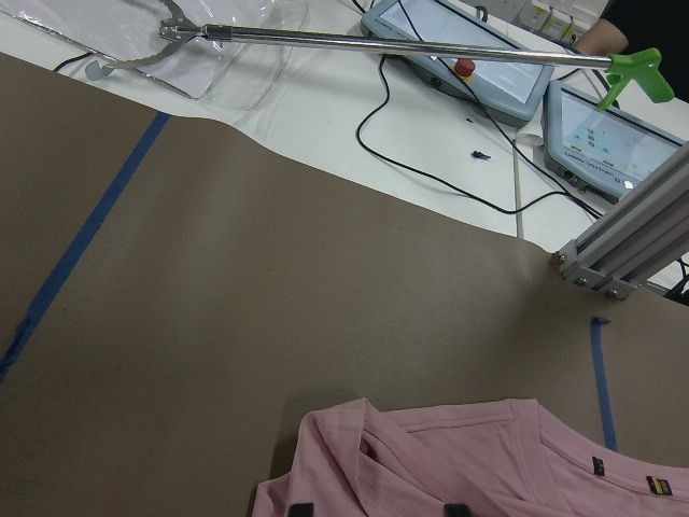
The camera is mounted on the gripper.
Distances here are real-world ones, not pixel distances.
Query: What's the straight distance from pixel (88, 285) over to pixel (537, 105)? Answer in a sentence.
Result: A string stretched from pixel (88, 285) to pixel (537, 105) would measure 69.2 cm.
Query: What's the straight distance from pixel (641, 315) over to pixel (543, 474)? Answer in a sentence.
Result: A string stretched from pixel (641, 315) to pixel (543, 474) would measure 20.8 cm.
Query: What's the straight distance from pixel (277, 86) over to pixel (206, 317)? Answer in a sentence.
Result: A string stretched from pixel (277, 86) to pixel (206, 317) would measure 41.3 cm.
Query: depth from camera for pixel (277, 86)
Answer in a sentence.
Result: From the lens, pixel (277, 86) is about 64.4 cm away.
